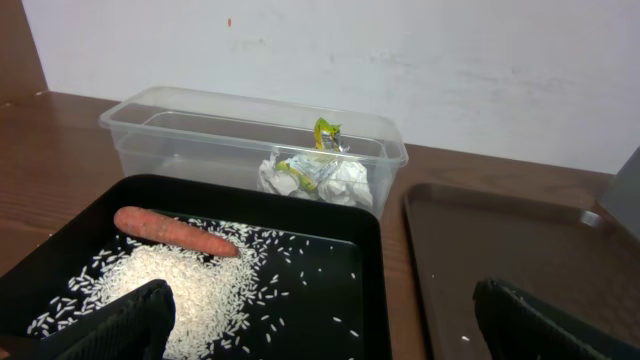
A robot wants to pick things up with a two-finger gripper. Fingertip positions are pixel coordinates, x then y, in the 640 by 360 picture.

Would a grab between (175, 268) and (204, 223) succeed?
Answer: Yes

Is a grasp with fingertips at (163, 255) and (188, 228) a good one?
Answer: Yes

